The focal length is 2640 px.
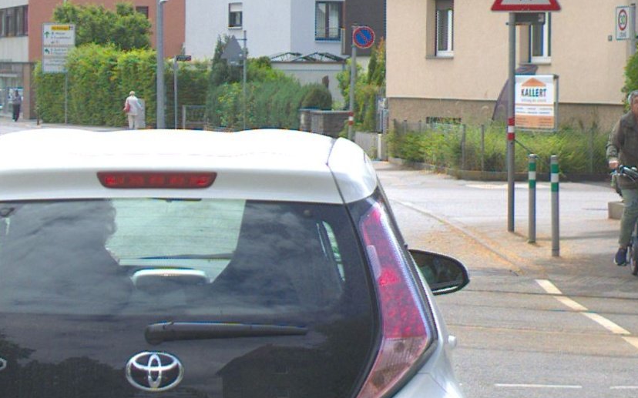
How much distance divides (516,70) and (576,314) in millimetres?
32961

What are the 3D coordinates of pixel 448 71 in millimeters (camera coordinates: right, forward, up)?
(2781, 56512, 2722)

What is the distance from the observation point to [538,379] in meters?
16.2

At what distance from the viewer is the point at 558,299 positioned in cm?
2290

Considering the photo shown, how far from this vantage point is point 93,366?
6.12 meters

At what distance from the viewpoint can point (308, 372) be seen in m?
6.08

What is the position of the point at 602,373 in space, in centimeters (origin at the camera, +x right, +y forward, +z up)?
(177, 1662, -109)

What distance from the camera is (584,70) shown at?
169 feet

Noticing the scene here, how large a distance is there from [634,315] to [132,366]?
609 inches

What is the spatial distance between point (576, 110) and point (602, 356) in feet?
104

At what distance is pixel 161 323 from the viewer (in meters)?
7.19

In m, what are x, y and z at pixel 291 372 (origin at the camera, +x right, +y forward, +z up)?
(-0.06, 6.16, -0.40)

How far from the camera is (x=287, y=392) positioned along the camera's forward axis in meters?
6.11

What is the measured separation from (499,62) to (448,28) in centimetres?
225

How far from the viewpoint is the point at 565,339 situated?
62.7ft

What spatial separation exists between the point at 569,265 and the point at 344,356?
64.1 ft

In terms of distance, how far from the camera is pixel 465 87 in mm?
55937
